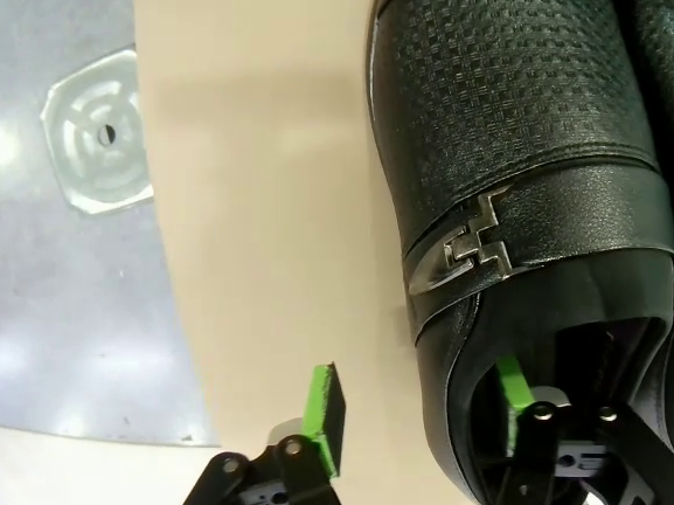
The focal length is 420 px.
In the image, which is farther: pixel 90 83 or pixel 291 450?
pixel 90 83

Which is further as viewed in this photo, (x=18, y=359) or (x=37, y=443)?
(x=37, y=443)

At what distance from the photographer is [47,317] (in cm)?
121.4

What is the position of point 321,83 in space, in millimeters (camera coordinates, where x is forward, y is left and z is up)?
(157, 6, 66)

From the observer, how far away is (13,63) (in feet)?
2.92

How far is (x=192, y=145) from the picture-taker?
0.16 metres

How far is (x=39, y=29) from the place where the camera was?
0.86 meters

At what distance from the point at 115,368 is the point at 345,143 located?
143.6 cm

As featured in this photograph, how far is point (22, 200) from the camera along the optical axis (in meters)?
1.05

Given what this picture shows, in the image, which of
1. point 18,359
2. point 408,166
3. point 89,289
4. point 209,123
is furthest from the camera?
point 18,359

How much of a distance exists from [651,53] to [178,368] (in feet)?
4.64

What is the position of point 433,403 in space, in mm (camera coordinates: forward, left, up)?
(122, -30, -46)

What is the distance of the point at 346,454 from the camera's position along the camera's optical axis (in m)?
0.23

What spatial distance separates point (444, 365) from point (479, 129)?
0.07 metres

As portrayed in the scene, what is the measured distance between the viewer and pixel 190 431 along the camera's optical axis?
1.41 metres

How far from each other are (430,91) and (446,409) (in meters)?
0.09

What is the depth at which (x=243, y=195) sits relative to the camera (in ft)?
0.57

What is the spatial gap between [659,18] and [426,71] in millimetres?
97

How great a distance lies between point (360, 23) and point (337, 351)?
0.484 ft

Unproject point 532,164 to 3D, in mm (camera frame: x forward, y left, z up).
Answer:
(97, -49, 22)

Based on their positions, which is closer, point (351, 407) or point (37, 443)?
point (351, 407)

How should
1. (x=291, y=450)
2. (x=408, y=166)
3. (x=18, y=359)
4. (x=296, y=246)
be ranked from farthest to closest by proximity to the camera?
(x=18, y=359) > (x=296, y=246) > (x=408, y=166) > (x=291, y=450)

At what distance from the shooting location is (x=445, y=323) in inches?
4.49
